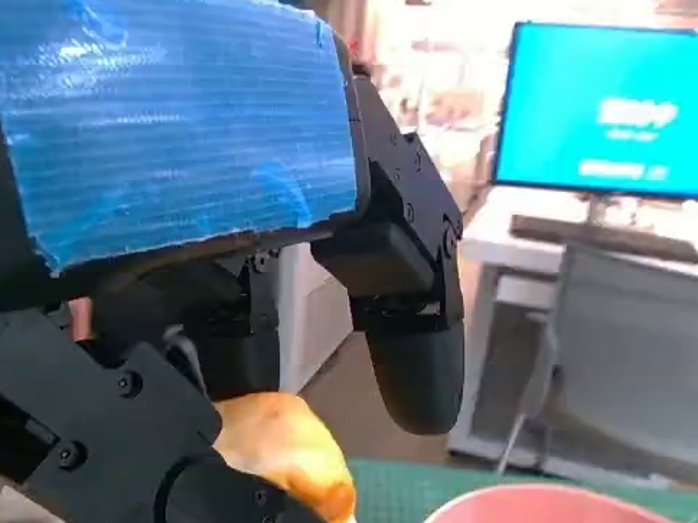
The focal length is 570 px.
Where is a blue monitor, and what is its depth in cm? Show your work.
Position in the image: (613, 110)
Edge pixels: (640, 194), (650, 30)
Size in pixels = √((650 − 640)² + (194 − 30)²) = 164 px
Real size ≈ 33.5 cm
Depth = focal length × real size / size in pixels = 570 × 33.5 / 164 = 116.4 cm
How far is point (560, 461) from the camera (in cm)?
162.0
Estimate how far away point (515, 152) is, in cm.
126.6
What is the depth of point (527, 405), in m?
1.273
